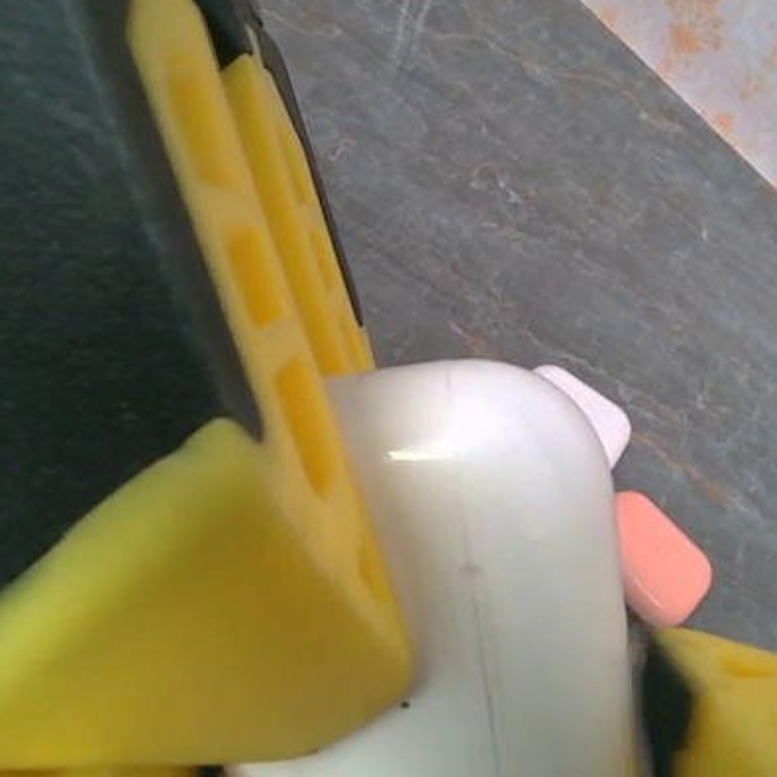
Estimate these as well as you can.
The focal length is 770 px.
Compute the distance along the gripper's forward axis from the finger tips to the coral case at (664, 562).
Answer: Roughly 20.1 cm.
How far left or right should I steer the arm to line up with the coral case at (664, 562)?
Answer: Looks like 10.1 cm right.
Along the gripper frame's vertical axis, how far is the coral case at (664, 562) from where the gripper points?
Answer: Move 15.0 cm down.
